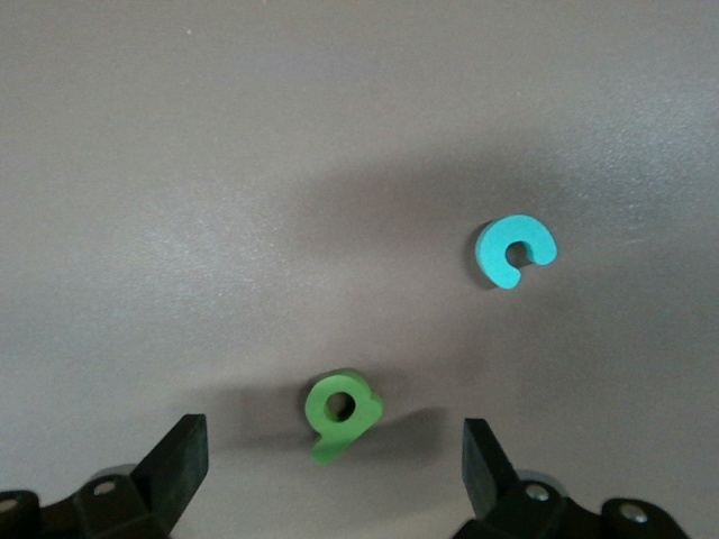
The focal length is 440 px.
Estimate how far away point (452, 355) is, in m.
0.16
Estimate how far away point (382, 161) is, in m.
0.15
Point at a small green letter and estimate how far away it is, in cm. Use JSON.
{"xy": [338, 431], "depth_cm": 15.7}
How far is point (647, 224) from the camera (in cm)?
15.3
